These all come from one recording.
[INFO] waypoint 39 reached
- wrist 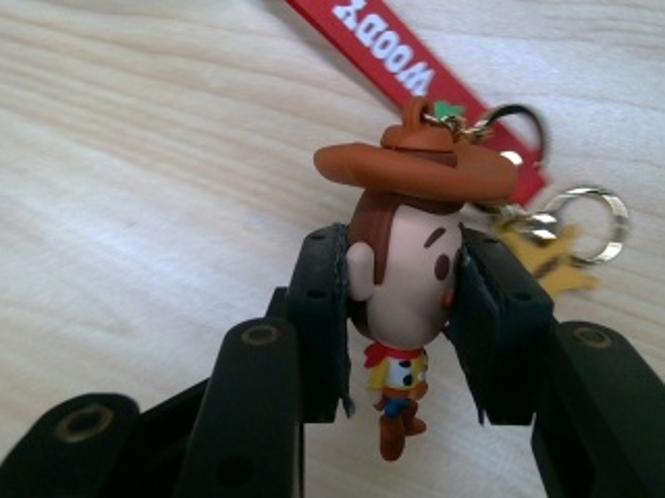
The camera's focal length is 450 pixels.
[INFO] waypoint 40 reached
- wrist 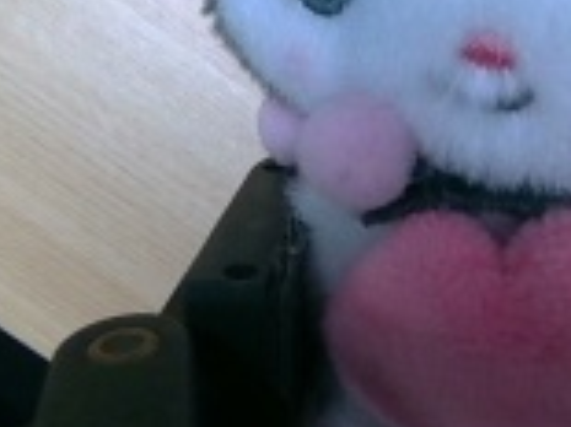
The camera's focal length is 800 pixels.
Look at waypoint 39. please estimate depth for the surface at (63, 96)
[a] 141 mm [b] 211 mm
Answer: a
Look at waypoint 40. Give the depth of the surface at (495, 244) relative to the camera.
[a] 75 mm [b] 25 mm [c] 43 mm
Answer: a
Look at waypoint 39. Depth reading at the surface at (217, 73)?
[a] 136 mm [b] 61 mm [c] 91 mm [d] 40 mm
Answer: a
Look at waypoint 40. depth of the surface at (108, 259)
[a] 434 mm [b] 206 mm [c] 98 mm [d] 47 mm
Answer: b
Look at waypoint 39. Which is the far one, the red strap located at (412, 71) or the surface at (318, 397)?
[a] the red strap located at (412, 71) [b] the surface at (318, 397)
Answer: a
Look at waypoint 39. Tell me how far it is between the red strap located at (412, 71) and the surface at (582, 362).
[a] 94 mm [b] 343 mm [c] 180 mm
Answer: a
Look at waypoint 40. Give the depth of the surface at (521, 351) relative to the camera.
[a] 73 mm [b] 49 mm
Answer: a
